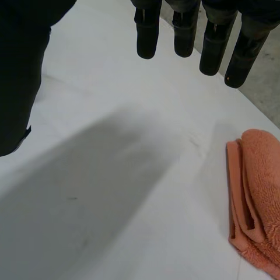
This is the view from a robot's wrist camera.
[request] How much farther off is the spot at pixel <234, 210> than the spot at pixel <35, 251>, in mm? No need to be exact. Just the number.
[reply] 127
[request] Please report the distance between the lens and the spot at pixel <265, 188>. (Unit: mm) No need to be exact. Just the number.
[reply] 259
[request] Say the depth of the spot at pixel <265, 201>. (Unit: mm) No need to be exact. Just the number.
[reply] 247
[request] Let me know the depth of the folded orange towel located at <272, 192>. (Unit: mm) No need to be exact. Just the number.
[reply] 249
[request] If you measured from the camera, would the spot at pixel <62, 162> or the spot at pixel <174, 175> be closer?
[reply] spot at pixel <62, 162>
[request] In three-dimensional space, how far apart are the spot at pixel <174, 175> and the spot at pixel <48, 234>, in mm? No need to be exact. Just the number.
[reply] 149
